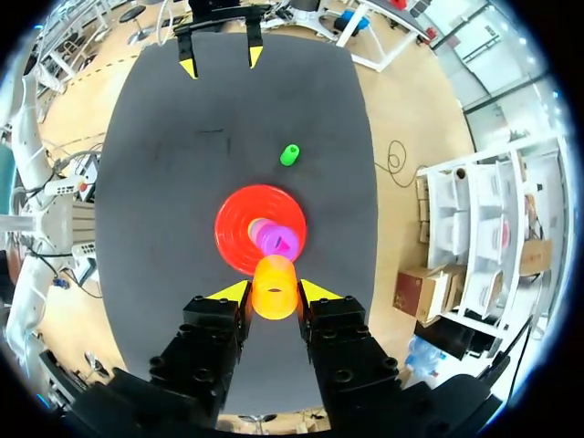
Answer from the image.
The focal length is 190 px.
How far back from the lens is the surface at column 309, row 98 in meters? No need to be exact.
Looks like 0.4 metres.
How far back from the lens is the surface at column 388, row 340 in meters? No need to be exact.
Looks like 1.3 metres.
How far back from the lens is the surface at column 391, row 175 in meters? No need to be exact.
Looks like 1.3 metres.
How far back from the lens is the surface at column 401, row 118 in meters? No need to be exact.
Looks like 1.3 metres.
